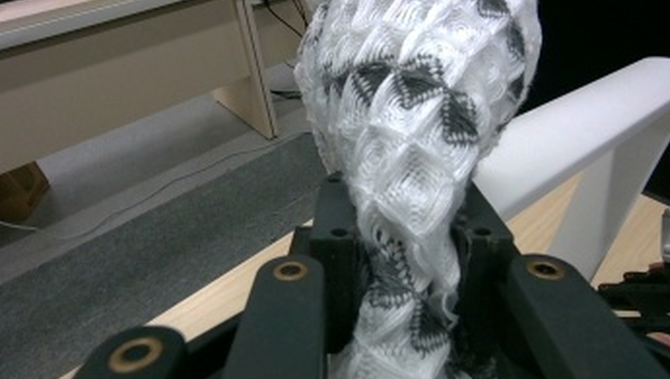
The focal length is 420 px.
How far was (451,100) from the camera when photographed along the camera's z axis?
0.075m

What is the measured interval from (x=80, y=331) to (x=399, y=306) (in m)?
1.449

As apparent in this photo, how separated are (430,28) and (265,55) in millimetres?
1741

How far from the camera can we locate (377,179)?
0.076 metres

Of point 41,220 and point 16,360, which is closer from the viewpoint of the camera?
point 16,360

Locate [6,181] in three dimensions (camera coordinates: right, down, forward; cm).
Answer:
(-119.4, -3.0, 159.4)

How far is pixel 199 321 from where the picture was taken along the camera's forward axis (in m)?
0.498

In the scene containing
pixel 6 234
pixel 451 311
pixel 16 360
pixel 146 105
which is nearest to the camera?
pixel 451 311

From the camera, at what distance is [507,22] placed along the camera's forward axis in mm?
78

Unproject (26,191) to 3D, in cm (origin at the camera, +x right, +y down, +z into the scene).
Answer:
(-118.7, 0.6, 168.0)

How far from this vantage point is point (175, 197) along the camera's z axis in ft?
5.544

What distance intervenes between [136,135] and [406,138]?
2250 mm

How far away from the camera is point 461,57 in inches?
3.00

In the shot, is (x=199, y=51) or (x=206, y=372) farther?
(x=199, y=51)

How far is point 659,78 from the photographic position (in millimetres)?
216

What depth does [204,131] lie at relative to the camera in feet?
6.719

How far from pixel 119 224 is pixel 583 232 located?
162.5cm
